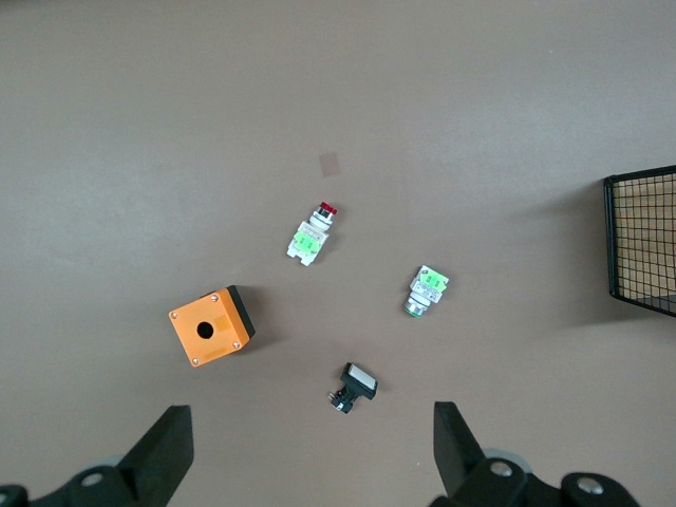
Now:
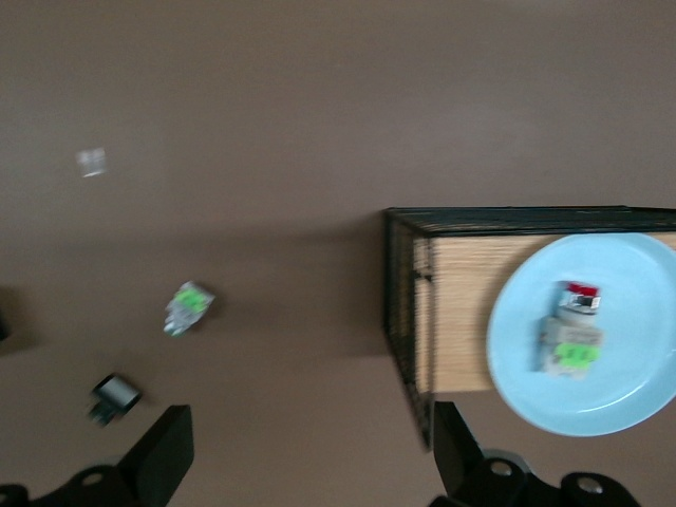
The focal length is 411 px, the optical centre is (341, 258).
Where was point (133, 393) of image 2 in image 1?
[373, 378]
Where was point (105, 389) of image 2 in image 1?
[352, 374]
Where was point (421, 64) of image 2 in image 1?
[633, 39]
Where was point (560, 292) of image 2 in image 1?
out of view
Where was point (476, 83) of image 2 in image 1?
out of view
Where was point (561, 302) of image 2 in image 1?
out of view
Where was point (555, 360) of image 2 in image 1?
out of view
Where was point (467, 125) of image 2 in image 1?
out of view
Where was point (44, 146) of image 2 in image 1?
[288, 154]
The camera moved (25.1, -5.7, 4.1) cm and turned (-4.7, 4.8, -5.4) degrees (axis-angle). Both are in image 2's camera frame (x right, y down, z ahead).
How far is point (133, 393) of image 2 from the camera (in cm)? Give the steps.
In image 1: (373, 378)
Lens distortion: small
Without the rotation = (373, 378) rotated by (4.7, -4.8, 5.4) degrees = (329, 343)
Shift in x = 329 - 133 = 196 px
Pixels from centre = 329 - 341 = -12 px
Depth = (focal length × move right - pixels from centre × move ahead) / shift = (411 × 25.1 - (-12) × 4.1) / 196 = (10316.1 - (-49.2)) / 196 = 10365.3 / 196 = 52.9 cm
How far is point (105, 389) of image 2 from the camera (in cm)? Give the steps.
In image 1: (352, 374)
Lens distortion: small
Without the rotation = (352, 374) rotated by (4.7, -4.8, 5.4) degrees = (308, 337)
Shift in x = 308 - 105 = 203 px
Pixels from centre = 308 - 341 = -33 px
Depth = (focal length × move right - pixels from centre × move ahead) / shift = (411 × 25.1 - (-33) × 4.1) / 203 = (10316.1 - (-135.3)) / 203 = 10451.4 / 203 = 51.5 cm
